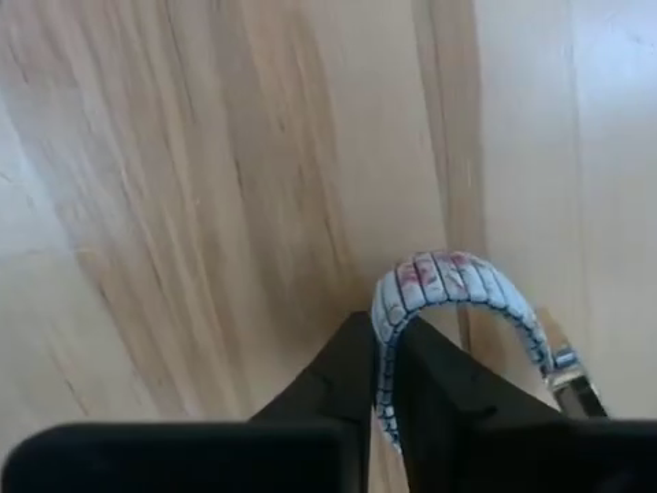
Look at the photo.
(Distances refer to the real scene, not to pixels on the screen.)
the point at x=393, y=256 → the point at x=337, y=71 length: 4.7 cm
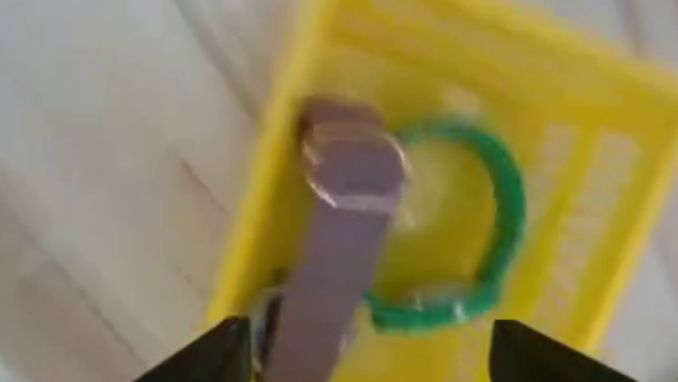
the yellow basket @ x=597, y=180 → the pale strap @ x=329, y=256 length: 9.0 cm
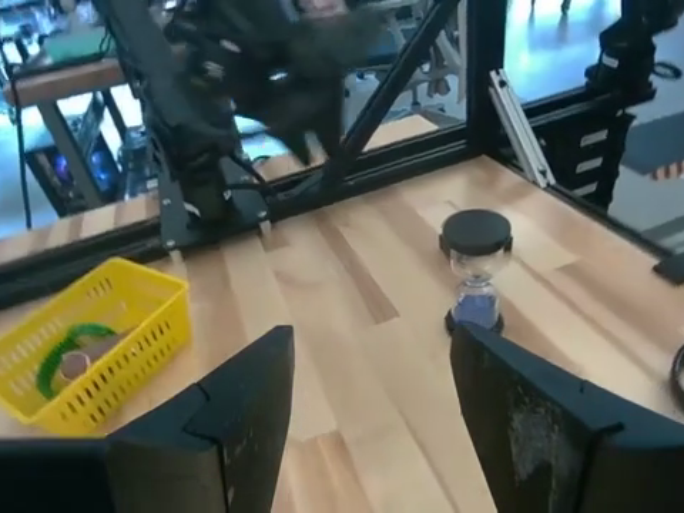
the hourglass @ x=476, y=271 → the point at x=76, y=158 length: 179.6 cm
